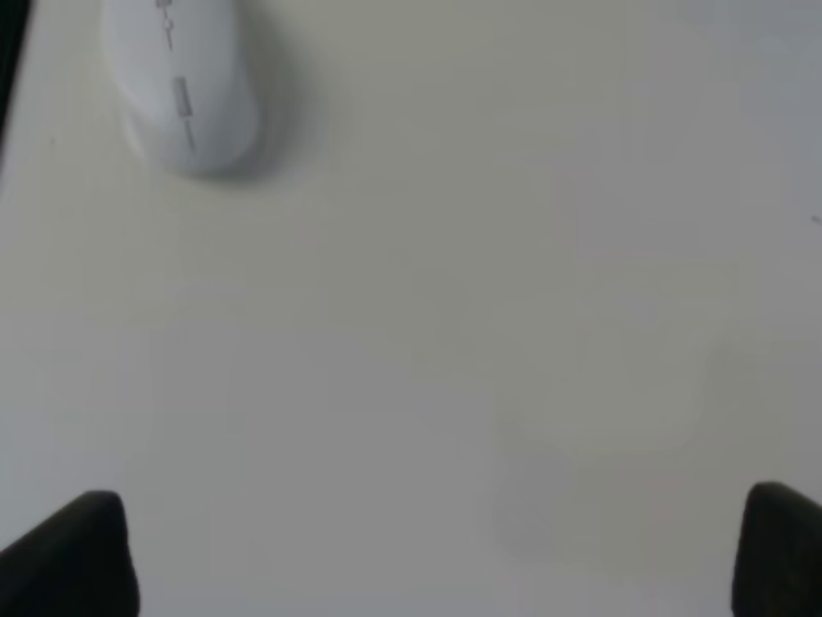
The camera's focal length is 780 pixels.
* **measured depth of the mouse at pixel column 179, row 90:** 351 millimetres
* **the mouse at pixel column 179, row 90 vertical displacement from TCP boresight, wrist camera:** Up 28 millimetres
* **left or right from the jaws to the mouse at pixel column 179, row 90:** Left
